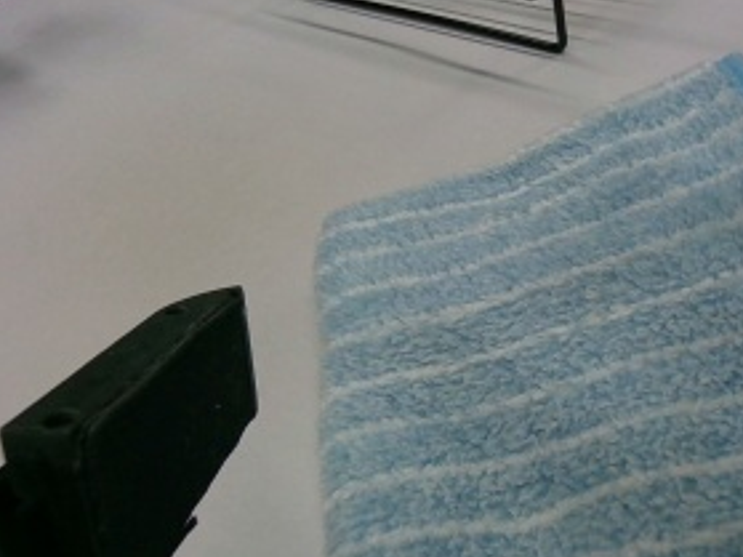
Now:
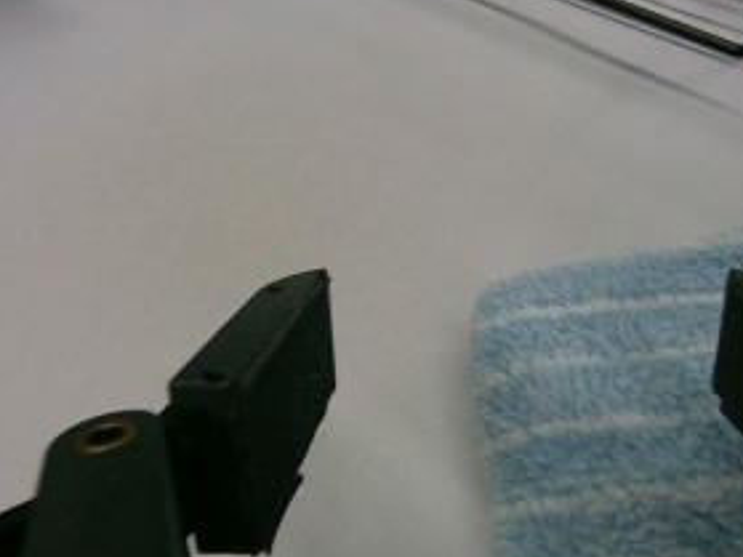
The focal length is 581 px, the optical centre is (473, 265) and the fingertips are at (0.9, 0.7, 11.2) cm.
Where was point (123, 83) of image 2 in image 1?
[94, 134]
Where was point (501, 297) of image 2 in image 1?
[333, 218]
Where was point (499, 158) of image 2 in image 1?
[370, 147]
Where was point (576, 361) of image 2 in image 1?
[380, 252]
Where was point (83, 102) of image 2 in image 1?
[62, 152]
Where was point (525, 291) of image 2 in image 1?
[351, 213]
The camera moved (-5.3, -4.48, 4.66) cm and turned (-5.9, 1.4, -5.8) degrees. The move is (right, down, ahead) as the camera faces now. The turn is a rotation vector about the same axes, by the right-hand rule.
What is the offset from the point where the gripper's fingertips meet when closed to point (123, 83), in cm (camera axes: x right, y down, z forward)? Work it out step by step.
Match in image 1: (94, 134)
Lens distortion: small
Without the rotation = (94, 134) rotated by (5.9, -1.4, 5.8) degrees = (80, 26)
Shift in y = 26 - 83 = -57 px
Pixels from centre = 26 - 265 = -239 px
Depth = (focal length × move down - pixels from centre × move ahead) / shift = (581 × (-4.48) - (-239) × 4.66) / (-57) = (-2602.88 - (-1113.74)) / (-57) = -1489.14 / (-57) = 26.1 cm
Right of the camera ≈ -15.9 cm
Down from the camera ≈ -8.3 cm
Offset = (right, down, depth) - fingertips = (-15.9, -8.3, 26.1) - (0.9, 0.7, 11.2) = (-16.8, -9.0, 14.9) cm
Between the fingers? no
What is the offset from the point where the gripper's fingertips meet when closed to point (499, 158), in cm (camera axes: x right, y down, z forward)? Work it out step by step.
Match in image 1: (370, 147)
Lens distortion: small
Without the rotation = (370, 147) rotated by (5.9, -1.4, 5.8) degrees = (368, 72)
Shift in x = 368 - 499 = -131 px
Pixels from centre = 368 - 473 = -105 px
Depth = (focal length × move right - pixels from centre × move ahead) / shift = (581 × (-5.3) - (-105) × 4.66) / (-131) = (-3079.3 - (-489.3)) / (-131) = -2590 / (-131) = 19.8 cm
Right of the camera = (x - centre x) × depth / focal length = (499 - 473) × 19.8 / 581 = 0.9 cm
Down from the camera = (y - centre y) × depth / focal length = (158 - 265) × 19.8 / 581 = -3.6 cm
Offset = (right, down, depth) - fingertips = (0.9, -3.6, 19.8) - (0.9, 0.7, 11.2) = (0.0, -4.3, 8.6) cm
Between the fingers? no
